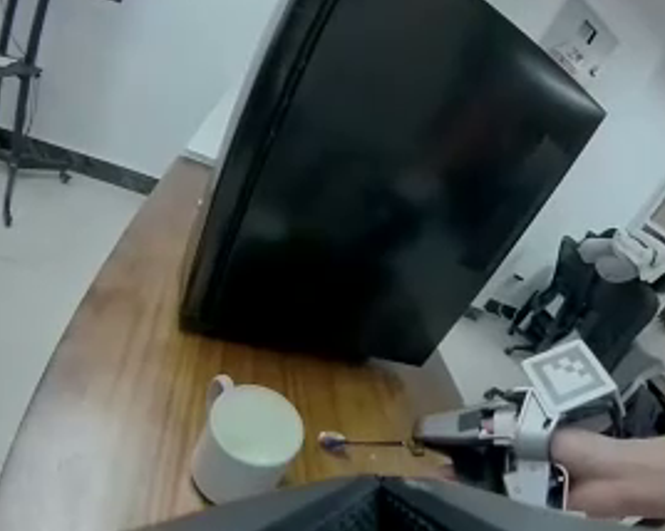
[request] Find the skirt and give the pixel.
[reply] not in the image
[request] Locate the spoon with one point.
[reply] (x=373, y=445)
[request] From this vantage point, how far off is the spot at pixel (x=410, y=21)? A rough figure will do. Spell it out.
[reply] thirty-two centimetres
